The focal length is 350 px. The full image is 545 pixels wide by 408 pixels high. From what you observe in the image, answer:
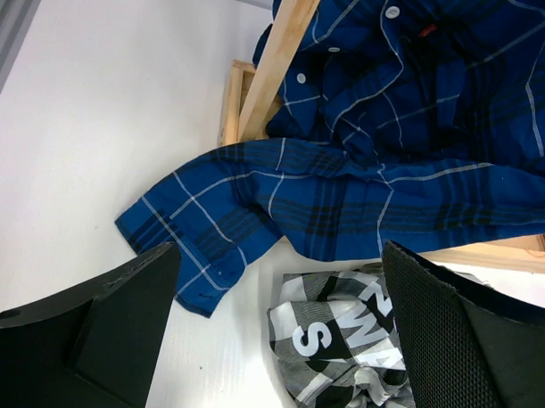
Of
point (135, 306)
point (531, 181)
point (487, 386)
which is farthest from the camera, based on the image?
point (531, 181)

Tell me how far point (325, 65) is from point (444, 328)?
0.404m

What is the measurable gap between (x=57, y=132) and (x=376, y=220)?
1.239ft

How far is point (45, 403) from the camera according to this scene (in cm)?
7.0

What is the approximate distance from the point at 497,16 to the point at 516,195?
138mm

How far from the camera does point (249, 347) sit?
0.379m

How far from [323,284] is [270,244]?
69 mm

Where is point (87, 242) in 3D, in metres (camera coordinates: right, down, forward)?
(-0.199, 0.042, 0.374)

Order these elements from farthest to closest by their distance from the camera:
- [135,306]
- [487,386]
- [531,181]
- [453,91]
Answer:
[453,91]
[531,181]
[135,306]
[487,386]

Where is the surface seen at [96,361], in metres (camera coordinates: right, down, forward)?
(-0.043, 0.039, 0.085)

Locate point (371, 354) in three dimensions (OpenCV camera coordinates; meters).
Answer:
(0.087, 0.134, 0.305)

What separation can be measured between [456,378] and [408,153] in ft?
1.239

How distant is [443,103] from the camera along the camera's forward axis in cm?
33.6

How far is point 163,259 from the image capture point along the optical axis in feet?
0.429

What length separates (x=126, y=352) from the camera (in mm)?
100

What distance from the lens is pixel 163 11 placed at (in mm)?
542

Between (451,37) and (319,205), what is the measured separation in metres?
0.192

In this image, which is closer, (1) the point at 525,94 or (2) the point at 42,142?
(1) the point at 525,94

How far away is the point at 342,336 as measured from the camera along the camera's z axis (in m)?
0.317

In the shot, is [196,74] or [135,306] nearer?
[135,306]

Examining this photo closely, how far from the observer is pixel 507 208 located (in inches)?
9.46

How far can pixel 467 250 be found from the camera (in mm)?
461
